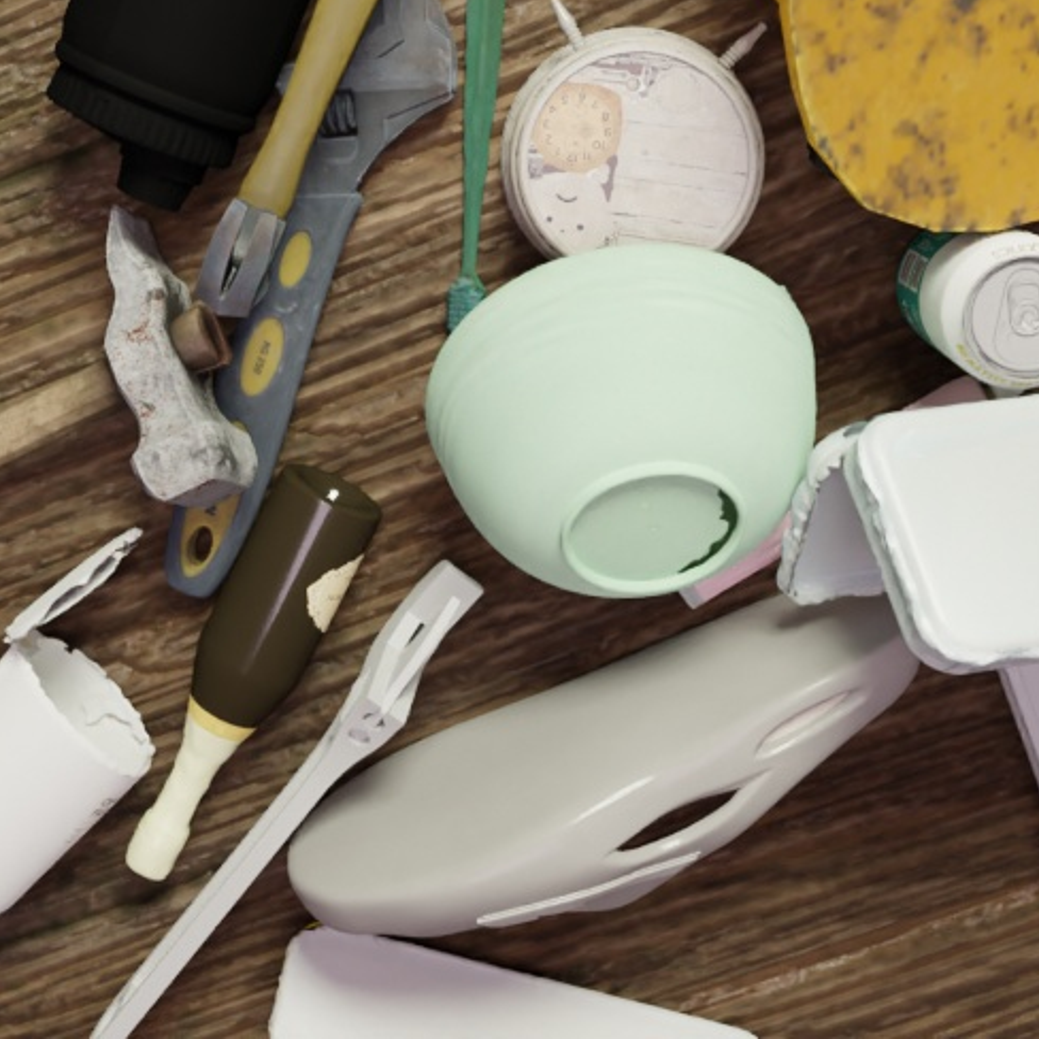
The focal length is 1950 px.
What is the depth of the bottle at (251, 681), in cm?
80.5
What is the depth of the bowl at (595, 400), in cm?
72.6
